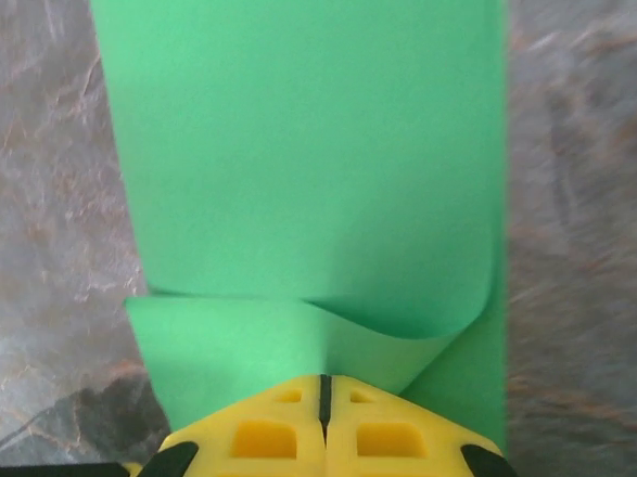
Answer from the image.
Along the viewing direction, how far away is the point at (389,390), in centimeters?
8.5 cm
Which of the point at (27,274) and the point at (140,235) is at the greater distance from the camera?
The point at (27,274)
What is the depth value of the point at (8,363), in centimeters?
21.9 cm
depth of the point at (192,417)
I need it in centimeters.
12.9 cm
The point at (239,314) — depth, in centimeters?
10.5 cm
distance camera the point at (230,125)
I need it in centimeters.
9.4 cm
